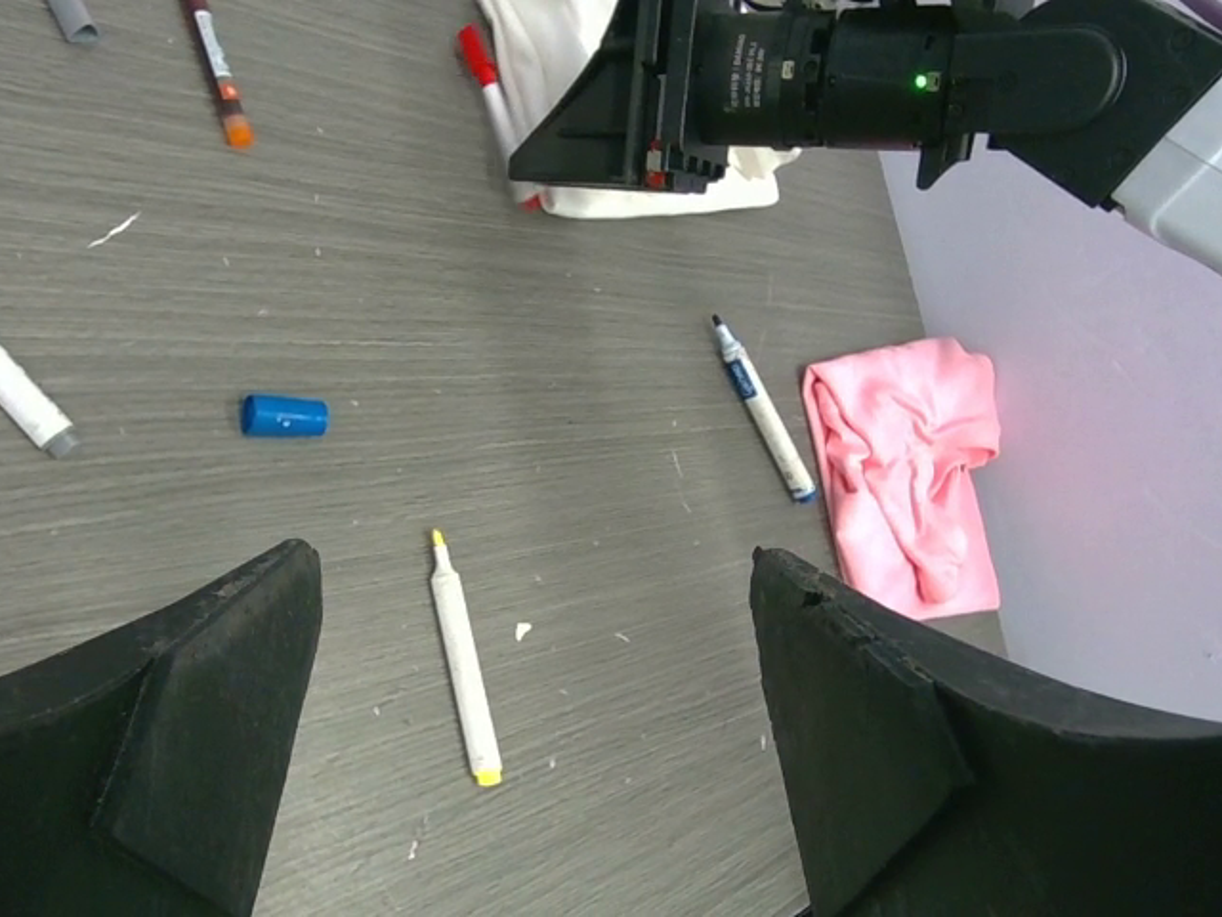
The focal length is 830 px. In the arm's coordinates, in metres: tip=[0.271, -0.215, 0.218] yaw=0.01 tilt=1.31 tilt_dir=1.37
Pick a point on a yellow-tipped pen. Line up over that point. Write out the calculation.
Yellow-tipped pen: pixel (463, 656)
Going straight down, the gripper lands at: (187, 668)
Gap right in the image ≈ 0.112 m
Gap up in the image ≈ 0.013 m
Image right, in the arm's axes = (cos(yaw), sin(yaw)) = (cos(0.01), sin(0.01)) = (1.000, 0.010)
Image up, in the arm's axes = (-sin(yaw), cos(yaw)) = (-0.010, 1.000)
Move = gap right · image right + gap up · image up = 0.112 · (1.000, 0.010) + 0.013 · (-0.010, 1.000) = (0.112, 0.014) m
New position = tip + move = (0.271, -0.215) + (0.112, 0.014) = (0.383, -0.201) m
Length of the move = √(0.112² + 0.014²) = 0.113 m
Already lined up (within 0.02 m)? 0.113 ≥ 0.02, so no
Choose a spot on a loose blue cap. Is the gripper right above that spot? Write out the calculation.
Loose blue cap: pixel (285, 415)
Going straight down, the gripper lands at: (187, 668)
Gap right in the image ≈ 0.017 m
Gap up in the image ≈ 0.097 m
Image right, in the arm's axes = (cos(yaw), sin(yaw)) = (cos(0.01), sin(0.01)) = (1.000, 0.010)
Image up, in the arm's axes = (-sin(yaw), cos(yaw)) = (-0.010, 1.000)
Move = gap right · image right + gap up · image up = 0.017 · (1.000, 0.010) + 0.097 · (-0.010, 1.000) = (0.016, 0.097) m
New position = tip + move = (0.271, -0.215) + (0.016, 0.097) = (0.287, -0.118) m
Length of the move = √(0.016² + 0.097²) = 0.098 m
Lined up (within 0.02 m)? 0.098 ≥ 0.02, so no
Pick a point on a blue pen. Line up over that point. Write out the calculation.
Blue pen: pixel (760, 405)
Going straight down, the gripper lands at: (187, 668)
Gap right in the image ≈ 0.326 m
Gap up in the image ≈ 0.191 m
Image right, in the arm's axes = (cos(yaw), sin(yaw)) = (cos(0.01), sin(0.01)) = (1.000, 0.010)
Image up, in the arm's axes = (-sin(yaw), cos(yaw)) = (-0.010, 1.000)
Move = gap right · image right + gap up · image up = 0.326 · (1.000, 0.010) + 0.191 · (-0.010, 1.000) = (0.324, 0.194) m
New position = tip + move = (0.271, -0.215) + (0.324, 0.194) = (0.595, -0.021) m
Length of the move = √(0.324² + 0.194²) = 0.378 m
Already lined up (within 0.02 m)? 0.378 ≥ 0.02, so no
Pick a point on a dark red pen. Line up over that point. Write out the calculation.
Dark red pen: pixel (216, 65)
Going straight down, the gripper lands at: (187, 668)
Gap right in the image ≈ -0.033 m (as if seen from straight overhead; perspective puts the point's pixel right of the landing spot)
Gap up in the image ≈ 0.244 m
Image right, in the arm's axes = (cos(yaw), sin(yaw)) = (cos(0.01), sin(0.01)) = (1.000, 0.010)
Image up, in the arm's axes = (-sin(yaw), cos(yaw)) = (-0.010, 1.000)
Move = gap right · image right + gap up · image up = -0.033 · (1.000, 0.010) + 0.244 · (-0.010, 1.000) = (-0.035, 0.244) m
New position = tip + move = (0.271, -0.215) + (-0.035, 0.244) = (0.236, 0.029) m
Length of the move = √((-0.035)² + 0.244²) = 0.246 m
Already lined up (within 0.02 m)? 0.246 ≥ 0.02, so no
